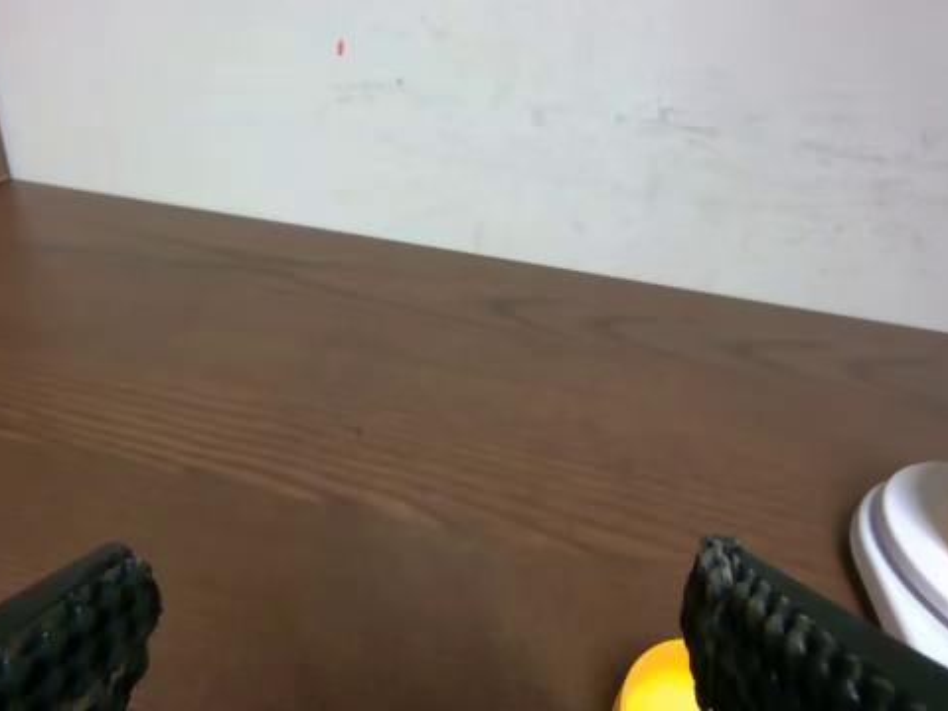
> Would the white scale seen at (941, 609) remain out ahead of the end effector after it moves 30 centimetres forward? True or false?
false
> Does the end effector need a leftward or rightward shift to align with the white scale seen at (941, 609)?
right
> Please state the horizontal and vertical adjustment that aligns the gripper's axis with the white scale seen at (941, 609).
22.0 centimetres to the right; 14.3 centimetres down
